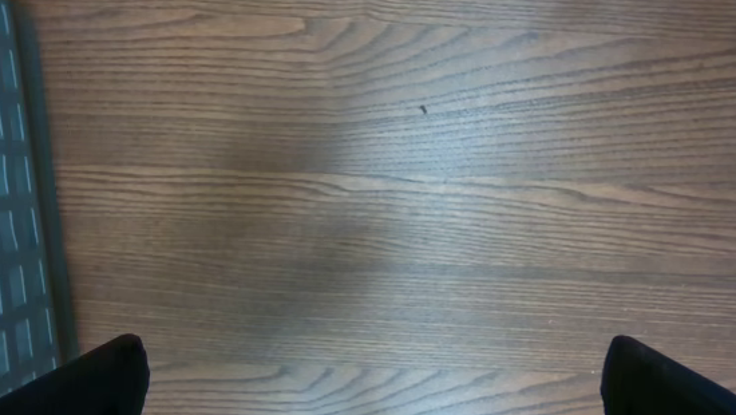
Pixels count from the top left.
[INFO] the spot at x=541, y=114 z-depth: 0.35 metres.
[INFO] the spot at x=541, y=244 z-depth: 0.36 metres.
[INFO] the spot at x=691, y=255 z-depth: 0.36 metres.
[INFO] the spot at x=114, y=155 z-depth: 0.35 metres.
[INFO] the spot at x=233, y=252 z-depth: 0.36 metres.
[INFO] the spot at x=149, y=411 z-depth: 0.37 metres.
